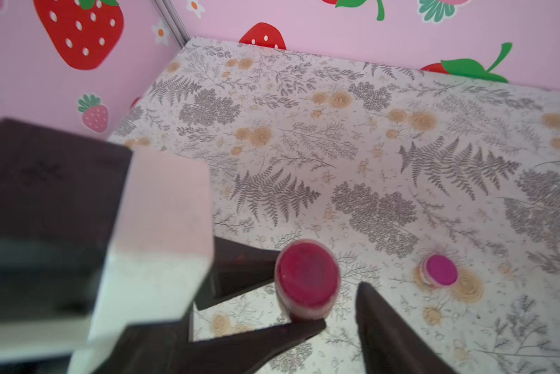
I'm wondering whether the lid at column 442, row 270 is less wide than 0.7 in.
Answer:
No.
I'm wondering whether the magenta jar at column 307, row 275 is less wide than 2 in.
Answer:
Yes.
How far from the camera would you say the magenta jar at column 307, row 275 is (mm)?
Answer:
107 mm.
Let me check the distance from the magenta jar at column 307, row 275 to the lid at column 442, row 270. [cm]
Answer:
26.2 cm.
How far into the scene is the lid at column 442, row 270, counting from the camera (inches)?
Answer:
10.9 in.
